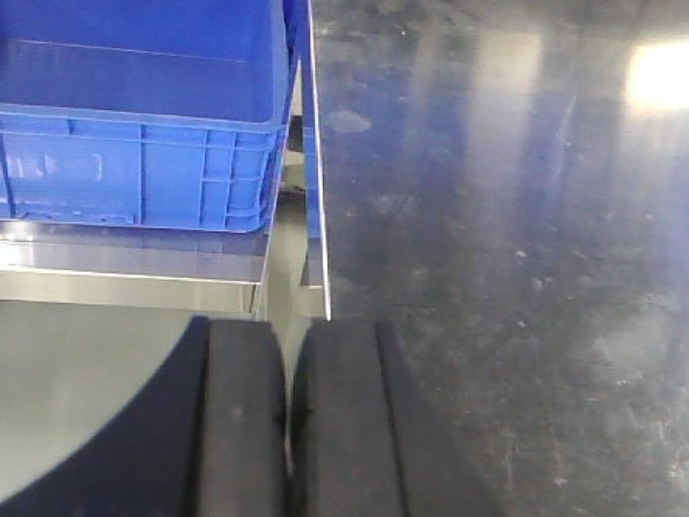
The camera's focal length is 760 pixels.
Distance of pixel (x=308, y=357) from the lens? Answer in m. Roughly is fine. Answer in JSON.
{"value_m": 0.11}
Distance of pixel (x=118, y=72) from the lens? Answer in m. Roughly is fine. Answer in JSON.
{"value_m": 1.00}
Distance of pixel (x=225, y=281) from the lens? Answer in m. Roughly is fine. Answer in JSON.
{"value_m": 0.81}
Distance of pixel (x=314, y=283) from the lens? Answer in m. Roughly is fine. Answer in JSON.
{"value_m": 0.36}
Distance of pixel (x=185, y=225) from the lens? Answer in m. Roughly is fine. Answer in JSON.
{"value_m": 0.85}
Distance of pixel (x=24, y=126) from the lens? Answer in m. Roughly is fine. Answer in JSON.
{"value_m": 0.70}
